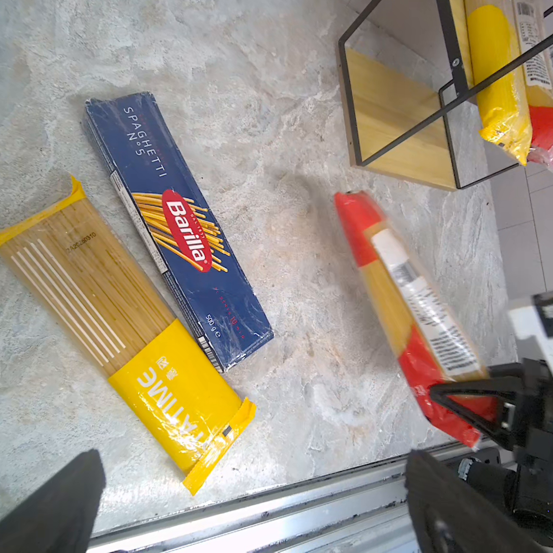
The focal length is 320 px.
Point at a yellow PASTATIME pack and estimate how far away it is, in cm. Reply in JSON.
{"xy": [171, 386], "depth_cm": 29.3}
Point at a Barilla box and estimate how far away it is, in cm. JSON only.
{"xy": [178, 225], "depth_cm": 31.6}
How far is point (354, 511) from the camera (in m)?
0.41
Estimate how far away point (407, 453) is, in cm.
47.5
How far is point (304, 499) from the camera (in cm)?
37.5
